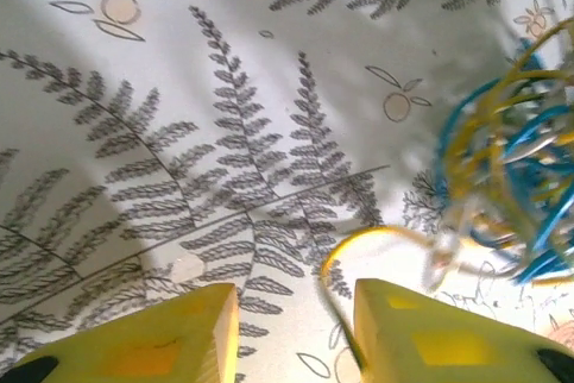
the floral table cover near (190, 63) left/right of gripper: Left.
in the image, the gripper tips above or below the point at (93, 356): Above.
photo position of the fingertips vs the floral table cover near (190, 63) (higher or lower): Lower.
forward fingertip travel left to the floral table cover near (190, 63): 32 millimetres.
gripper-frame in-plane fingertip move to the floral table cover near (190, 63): 24 millimetres left, then 41 millimetres up.
